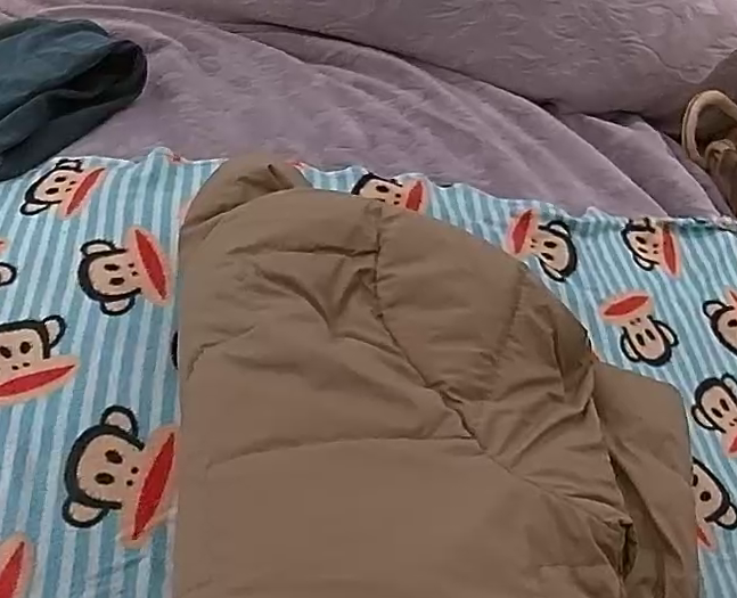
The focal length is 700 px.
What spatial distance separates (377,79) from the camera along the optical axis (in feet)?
2.629

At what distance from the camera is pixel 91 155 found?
0.620 meters

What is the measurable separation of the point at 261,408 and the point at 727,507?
1.231 ft

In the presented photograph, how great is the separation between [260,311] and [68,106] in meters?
0.413

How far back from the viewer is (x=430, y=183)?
0.662 m

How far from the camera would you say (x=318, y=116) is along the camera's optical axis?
2.358 ft

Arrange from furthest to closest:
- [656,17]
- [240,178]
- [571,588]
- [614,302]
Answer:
[656,17] → [614,302] → [240,178] → [571,588]

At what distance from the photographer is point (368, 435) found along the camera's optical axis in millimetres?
322

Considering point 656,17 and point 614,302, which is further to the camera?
point 656,17

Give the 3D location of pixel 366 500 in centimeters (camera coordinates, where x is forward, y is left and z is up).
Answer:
(29.9, 0.0, -8.8)

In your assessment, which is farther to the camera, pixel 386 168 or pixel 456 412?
pixel 386 168

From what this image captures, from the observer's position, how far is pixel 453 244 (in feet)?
1.311

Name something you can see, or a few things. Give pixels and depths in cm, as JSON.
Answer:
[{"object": "purple quilt", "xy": [309, 18], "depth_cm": 81.4}, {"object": "tan padded jacket", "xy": [400, 469], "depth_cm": 31.1}]

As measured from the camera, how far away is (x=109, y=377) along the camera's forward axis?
17.25 inches

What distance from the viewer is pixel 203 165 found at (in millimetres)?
617

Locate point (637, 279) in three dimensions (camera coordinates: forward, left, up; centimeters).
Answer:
(64.0, -26.0, 2.7)

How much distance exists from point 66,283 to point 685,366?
522 millimetres

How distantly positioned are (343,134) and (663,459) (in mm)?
451
